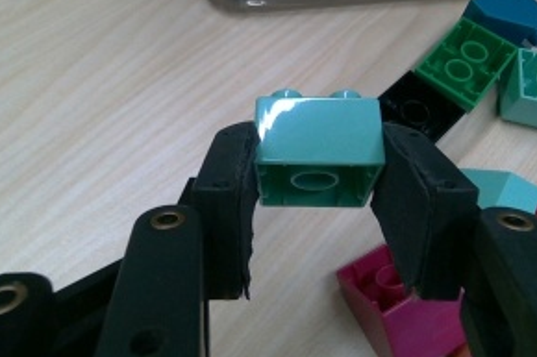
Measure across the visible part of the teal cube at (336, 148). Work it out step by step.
Actual span ≈ 3.0 cm
Edge pixels: (258, 148), (382, 148)
Span in the image = 382 − 258 = 124 px
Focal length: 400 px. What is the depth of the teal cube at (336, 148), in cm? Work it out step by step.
Distance from the camera = focal length × actual span / span in the image = 400 × 3.0 / 124 = 9.7 cm
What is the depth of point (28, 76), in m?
0.207
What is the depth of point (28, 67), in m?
0.210
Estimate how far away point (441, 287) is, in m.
0.078
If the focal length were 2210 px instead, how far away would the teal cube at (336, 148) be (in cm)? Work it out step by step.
Distance from the camera = focal length × actual span / span in the image = 2210 × 3.0 / 124 = 53.5 cm
